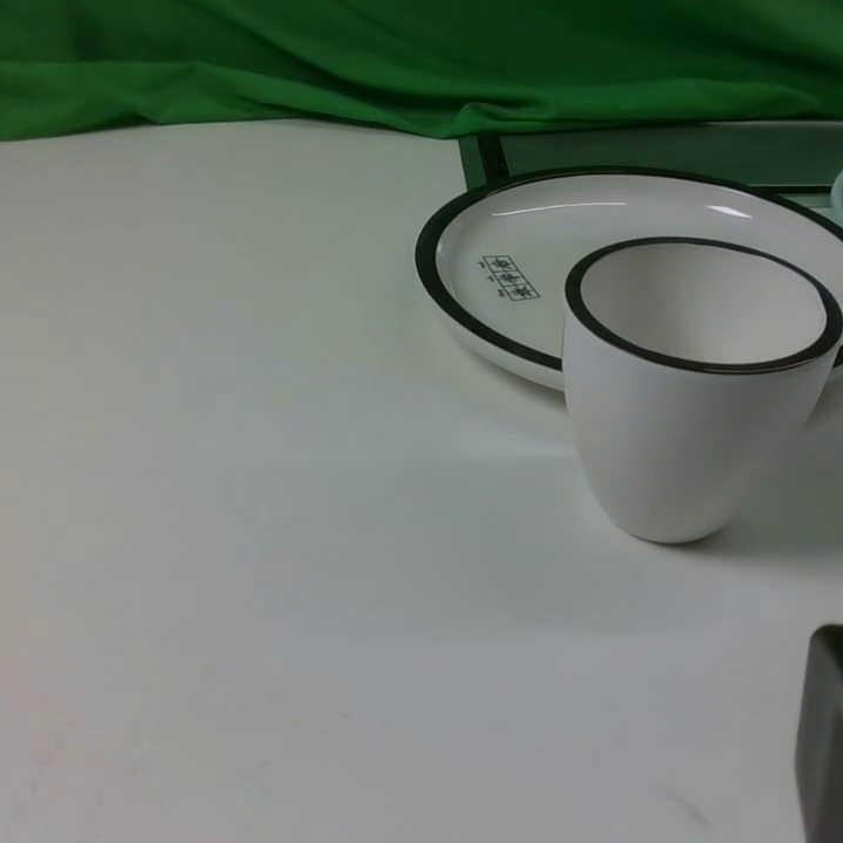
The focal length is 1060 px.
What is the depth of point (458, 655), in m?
0.285
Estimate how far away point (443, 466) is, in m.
0.350
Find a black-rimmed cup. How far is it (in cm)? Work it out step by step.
Position in the image: (705, 326)
Endpoints: (692, 540), (707, 240)
Apparent size = sqrt((707 - 692)^2 + (540 - 240)^2) = 300 px
Real size: about 9.1 cm
Distance from the camera = focal length * real size / apparent size = 1060 * 9.1 / 300 = 32.2 cm
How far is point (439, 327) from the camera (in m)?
0.421
